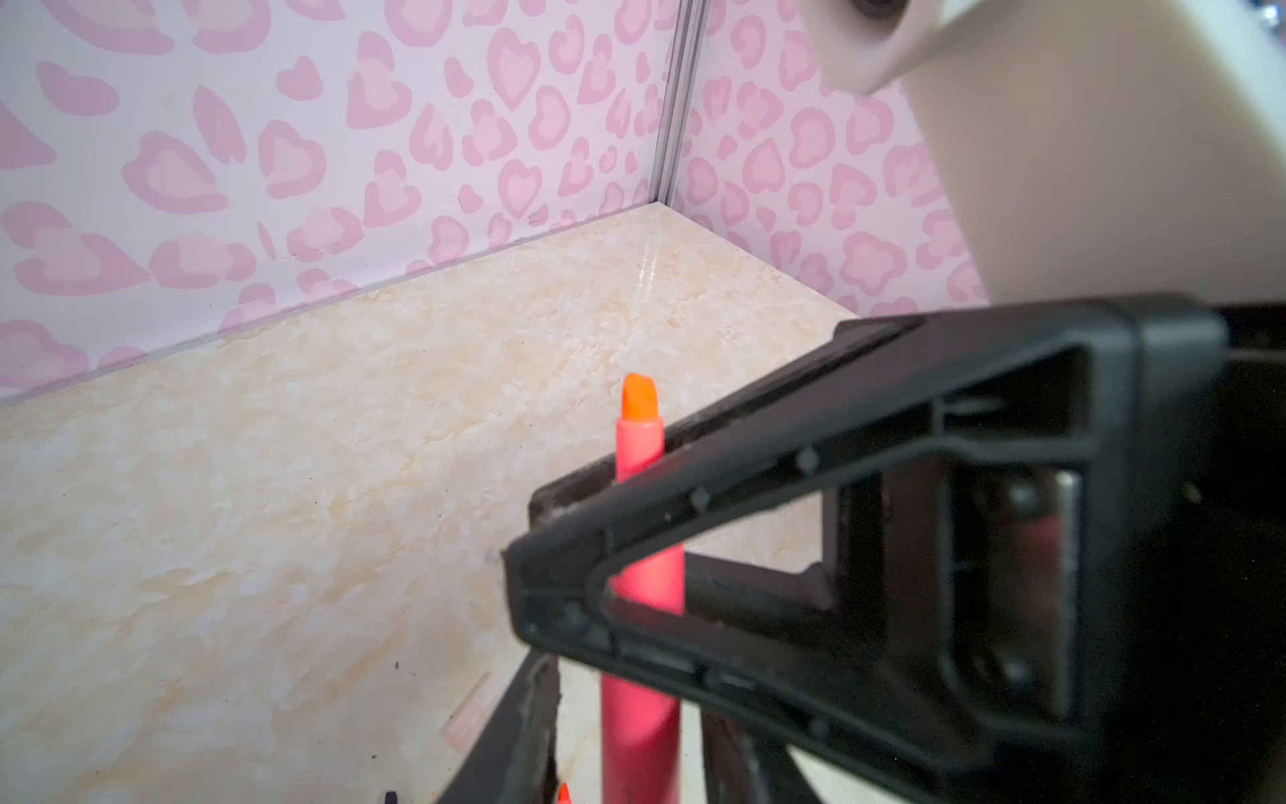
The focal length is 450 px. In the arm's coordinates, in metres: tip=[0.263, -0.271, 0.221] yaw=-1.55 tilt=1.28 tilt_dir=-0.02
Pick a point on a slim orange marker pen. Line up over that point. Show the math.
Slim orange marker pen: pixel (640, 713)
Where the gripper would land: (622, 662)
Offset right in the image ~ 0.003 m
Offset up in the image ~ -0.009 m
Image right, in the arm's axes = (cos(yaw), sin(yaw)) = (cos(-1.55), sin(-1.55)) = (0.021, -1.000)
Image up, in the arm's axes = (-sin(yaw), cos(yaw)) = (1.000, 0.021)
Move = offset right * image right + offset up * image up = 0.003 * (0.021, -1.000) + (-0.009) * (1.000, 0.021) = (-0.009, -0.003) m
Target = tip + move = (0.263, -0.271) + (-0.009, -0.003) = (0.254, -0.274) m
Length of the move = sqrt((-0.009)**2 + (-0.003)**2) = 0.009 m
Lined up before the move (within 0.02 m)? 0.009 < 0.02, so yes
